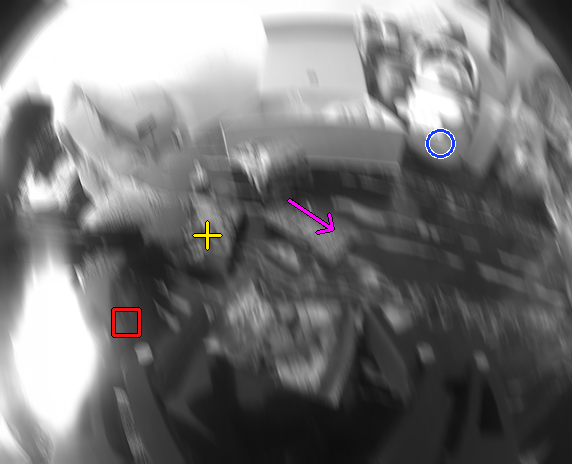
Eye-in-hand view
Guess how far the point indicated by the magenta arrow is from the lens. Around 16.7 cm.
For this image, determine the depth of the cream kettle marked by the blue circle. Looks like 21.7 cm.
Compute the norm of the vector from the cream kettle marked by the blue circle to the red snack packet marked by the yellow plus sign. roughly 30.4 cm
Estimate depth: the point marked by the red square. 13.0 cm or so.
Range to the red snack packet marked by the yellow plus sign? About 15.2 cm from the camera.
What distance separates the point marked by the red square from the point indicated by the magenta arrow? About 17.8 cm.
